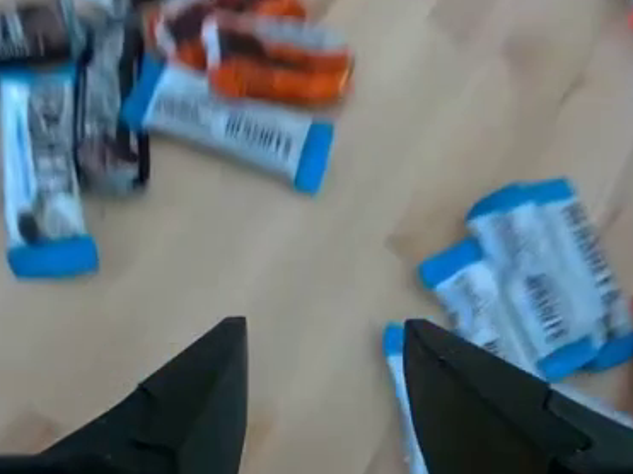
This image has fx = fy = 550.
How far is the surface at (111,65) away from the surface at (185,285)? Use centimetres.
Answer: 10.1 cm or so.
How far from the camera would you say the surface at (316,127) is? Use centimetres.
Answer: Roughly 25.6 cm from the viewpoint.
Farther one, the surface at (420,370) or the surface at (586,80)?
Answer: The surface at (586,80), it's more distant.
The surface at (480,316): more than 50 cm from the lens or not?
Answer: no
